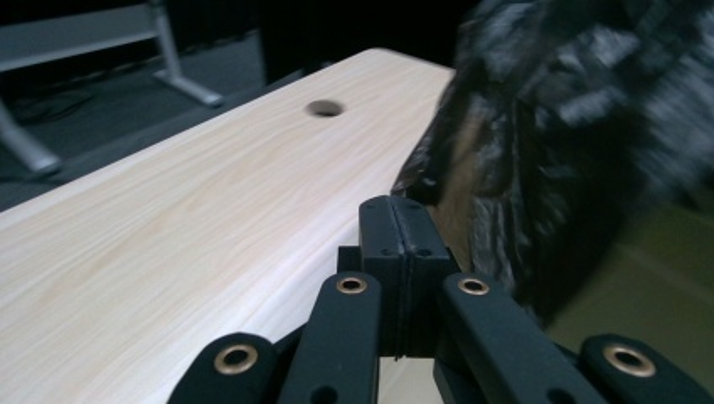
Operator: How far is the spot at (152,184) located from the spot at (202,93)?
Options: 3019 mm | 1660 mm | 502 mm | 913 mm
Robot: 1660 mm
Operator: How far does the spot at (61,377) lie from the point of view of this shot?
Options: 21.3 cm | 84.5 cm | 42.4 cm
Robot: 21.3 cm
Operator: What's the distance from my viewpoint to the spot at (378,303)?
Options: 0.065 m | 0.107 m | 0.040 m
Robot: 0.065 m
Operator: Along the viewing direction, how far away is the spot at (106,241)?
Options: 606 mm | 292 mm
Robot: 292 mm
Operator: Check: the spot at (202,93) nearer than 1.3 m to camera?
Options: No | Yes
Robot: No
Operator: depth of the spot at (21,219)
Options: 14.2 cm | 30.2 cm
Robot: 30.2 cm
